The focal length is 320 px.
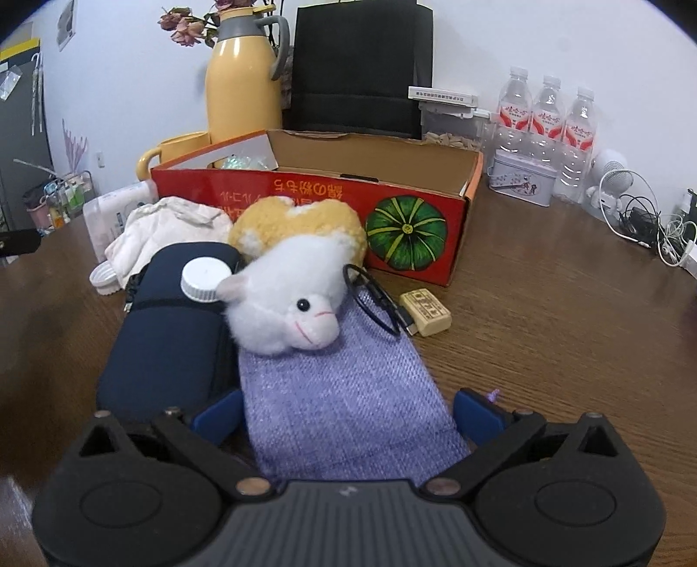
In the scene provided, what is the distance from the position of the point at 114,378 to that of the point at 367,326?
0.480ft

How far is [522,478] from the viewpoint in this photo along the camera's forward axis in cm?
5.3

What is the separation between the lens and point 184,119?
32.17 inches

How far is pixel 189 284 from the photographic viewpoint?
16.3 centimetres

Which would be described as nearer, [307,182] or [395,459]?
[395,459]

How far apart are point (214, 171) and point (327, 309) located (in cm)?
19.0

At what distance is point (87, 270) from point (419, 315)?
0.332 m

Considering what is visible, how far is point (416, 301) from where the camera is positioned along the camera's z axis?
20.7 centimetres

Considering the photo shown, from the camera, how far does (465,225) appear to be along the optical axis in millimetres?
207

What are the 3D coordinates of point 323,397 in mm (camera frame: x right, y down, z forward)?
(-12, 40, 155)

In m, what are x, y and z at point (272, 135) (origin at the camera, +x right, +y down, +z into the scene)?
(-0.121, -0.284, 0.449)

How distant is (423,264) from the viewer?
234 mm

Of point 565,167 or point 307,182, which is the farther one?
point 565,167

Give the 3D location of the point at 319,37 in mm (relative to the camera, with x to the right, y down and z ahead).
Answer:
(-55, -523, 443)

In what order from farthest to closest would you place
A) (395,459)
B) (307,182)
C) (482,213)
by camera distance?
(482,213) → (307,182) → (395,459)

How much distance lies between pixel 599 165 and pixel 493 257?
387 millimetres

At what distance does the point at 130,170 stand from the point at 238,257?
139.5cm

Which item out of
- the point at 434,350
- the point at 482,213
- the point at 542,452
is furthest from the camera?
the point at 482,213

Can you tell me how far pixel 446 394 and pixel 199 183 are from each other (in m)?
0.278

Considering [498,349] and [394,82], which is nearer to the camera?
[498,349]

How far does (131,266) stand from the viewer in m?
0.221

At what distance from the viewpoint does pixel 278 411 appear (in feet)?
0.474

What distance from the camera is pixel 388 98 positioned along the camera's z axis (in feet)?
1.514
